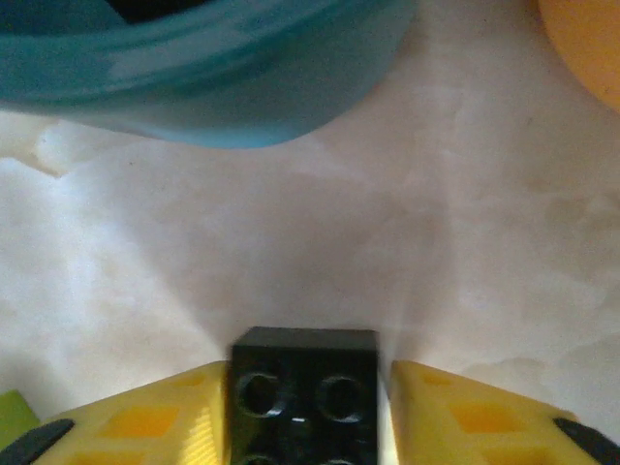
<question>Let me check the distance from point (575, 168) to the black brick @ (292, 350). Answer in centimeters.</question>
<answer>8.0</answer>
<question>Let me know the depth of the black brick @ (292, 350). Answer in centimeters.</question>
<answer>7.9</answer>
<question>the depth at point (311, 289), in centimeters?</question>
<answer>9.7</answer>
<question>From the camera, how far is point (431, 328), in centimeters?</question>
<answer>9.4</answer>
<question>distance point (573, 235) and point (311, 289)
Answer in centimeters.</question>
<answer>6.5</answer>
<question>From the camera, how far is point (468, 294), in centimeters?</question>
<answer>9.3</answer>
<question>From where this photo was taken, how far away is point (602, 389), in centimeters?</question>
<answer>9.0</answer>
